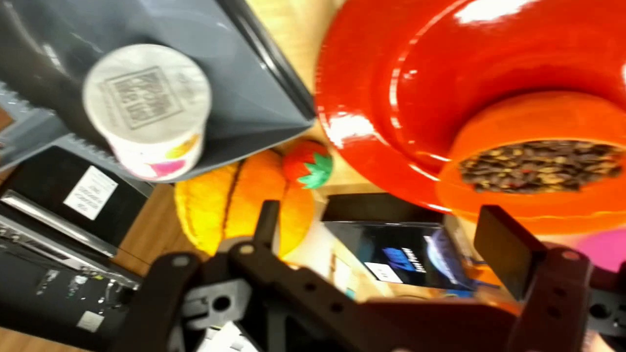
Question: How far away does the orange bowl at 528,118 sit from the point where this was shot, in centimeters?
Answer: 20.6 centimetres

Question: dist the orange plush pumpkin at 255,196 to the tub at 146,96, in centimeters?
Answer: 11.7 centimetres

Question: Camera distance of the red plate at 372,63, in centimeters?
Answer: 22.3 centimetres

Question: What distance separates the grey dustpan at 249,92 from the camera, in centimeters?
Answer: 28.9 centimetres

